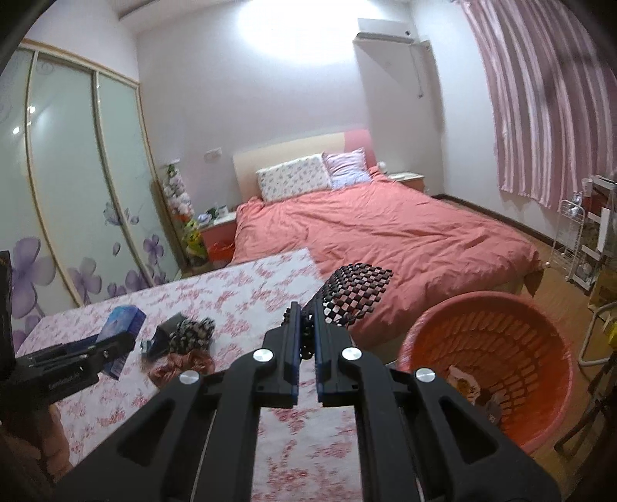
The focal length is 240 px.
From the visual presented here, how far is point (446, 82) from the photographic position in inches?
78.70

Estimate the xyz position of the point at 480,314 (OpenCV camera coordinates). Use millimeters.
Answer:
(290, 104, 310)

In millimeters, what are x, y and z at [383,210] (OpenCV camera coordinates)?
(506, -277, 1505)

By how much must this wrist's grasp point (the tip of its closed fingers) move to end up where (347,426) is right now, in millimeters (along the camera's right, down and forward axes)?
(39, 137, 58)

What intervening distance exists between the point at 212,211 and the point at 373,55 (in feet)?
8.638

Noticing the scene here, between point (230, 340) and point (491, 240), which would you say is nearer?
point (230, 340)

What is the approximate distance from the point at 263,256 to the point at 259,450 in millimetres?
1044

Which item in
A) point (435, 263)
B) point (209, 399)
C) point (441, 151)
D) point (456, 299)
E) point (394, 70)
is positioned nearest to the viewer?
point (209, 399)

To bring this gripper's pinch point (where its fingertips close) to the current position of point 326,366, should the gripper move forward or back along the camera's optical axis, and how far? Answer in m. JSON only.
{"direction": "back", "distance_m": 0.054}

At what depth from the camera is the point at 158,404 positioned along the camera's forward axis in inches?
1.95

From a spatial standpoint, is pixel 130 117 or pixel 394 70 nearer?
pixel 130 117

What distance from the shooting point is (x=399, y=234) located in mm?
1133

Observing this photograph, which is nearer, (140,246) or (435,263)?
(435,263)

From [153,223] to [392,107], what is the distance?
2.912m

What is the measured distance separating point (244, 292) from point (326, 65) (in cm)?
266.7

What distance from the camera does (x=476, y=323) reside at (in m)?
0.317

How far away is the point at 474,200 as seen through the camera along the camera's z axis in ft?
7.701

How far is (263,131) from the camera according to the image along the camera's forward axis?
220.5 centimetres

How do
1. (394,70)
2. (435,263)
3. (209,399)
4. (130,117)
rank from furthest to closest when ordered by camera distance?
(394,70), (130,117), (435,263), (209,399)

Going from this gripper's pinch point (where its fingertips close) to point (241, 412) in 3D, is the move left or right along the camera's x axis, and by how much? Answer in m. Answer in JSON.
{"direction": "left", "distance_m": 0.019}

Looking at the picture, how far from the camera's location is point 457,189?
2586 millimetres

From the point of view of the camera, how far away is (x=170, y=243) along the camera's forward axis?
225.2 centimetres

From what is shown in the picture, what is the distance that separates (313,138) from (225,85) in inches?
44.32

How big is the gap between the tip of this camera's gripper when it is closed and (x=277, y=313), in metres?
0.259

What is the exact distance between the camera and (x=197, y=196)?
2.317m

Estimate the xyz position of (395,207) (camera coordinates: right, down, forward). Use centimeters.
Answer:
(59.6, -30.5, 150.8)

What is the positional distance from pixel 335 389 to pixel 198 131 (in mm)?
2639
